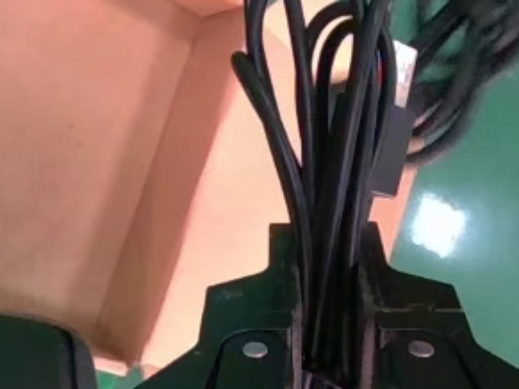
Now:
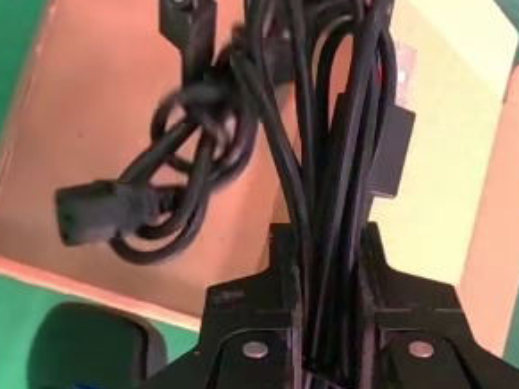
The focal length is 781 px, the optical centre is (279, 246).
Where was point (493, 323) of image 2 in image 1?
hidden
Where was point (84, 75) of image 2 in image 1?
out of view
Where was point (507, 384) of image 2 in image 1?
on the gripper
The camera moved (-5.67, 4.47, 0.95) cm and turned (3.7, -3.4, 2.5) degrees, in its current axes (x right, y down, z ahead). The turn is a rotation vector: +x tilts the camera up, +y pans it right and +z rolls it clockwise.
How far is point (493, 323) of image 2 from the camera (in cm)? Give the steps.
Same point in image 1: hidden, so can't triangulate
Depth by eye ≈ 59.3 cm
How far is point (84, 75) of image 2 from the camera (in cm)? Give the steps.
Same point in image 1: out of view, so can't triangulate
Depth by eye ≈ 42.0 cm
